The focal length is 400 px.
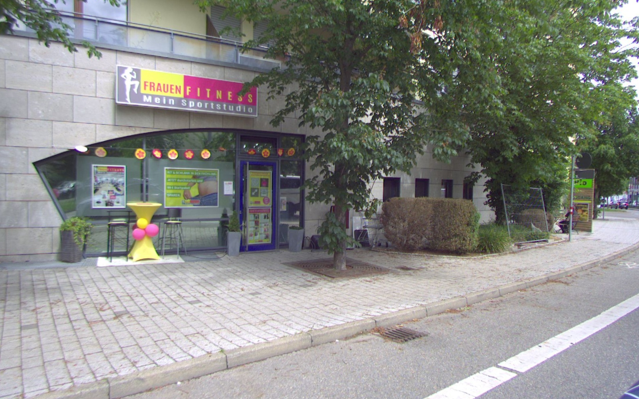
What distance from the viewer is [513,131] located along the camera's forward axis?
11.6 m

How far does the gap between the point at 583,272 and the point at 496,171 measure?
405 cm

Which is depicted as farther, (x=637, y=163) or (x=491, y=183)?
(x=637, y=163)

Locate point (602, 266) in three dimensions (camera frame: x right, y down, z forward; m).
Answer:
(7.20, 1.55, 9.34)

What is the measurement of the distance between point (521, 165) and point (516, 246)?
243 centimetres

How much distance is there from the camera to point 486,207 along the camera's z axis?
633 inches

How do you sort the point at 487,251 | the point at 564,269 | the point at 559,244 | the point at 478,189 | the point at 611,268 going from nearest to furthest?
the point at 564,269 < the point at 611,268 < the point at 487,251 < the point at 559,244 < the point at 478,189

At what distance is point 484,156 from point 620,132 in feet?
78.3

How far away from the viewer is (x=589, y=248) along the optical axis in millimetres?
12122

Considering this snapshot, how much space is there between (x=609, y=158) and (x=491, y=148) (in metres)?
23.0

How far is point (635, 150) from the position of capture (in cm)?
2845

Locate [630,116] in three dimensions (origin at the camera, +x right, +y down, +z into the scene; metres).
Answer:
(23.07, -5.62, 27.16)

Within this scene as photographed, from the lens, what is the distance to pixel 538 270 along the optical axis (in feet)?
27.3

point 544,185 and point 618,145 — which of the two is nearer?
point 544,185

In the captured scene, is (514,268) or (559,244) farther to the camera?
(559,244)

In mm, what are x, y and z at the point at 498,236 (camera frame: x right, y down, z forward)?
(5506, 1004, 11038)

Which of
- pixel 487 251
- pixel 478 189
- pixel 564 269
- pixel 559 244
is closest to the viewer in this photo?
pixel 564 269

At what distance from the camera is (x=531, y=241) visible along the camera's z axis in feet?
44.4

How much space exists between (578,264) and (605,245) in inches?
207

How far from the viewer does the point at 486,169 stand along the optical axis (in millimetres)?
12096

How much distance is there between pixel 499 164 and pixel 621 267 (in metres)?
4.41

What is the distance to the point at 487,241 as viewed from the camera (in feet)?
36.3

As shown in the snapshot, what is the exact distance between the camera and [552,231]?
56.8 feet
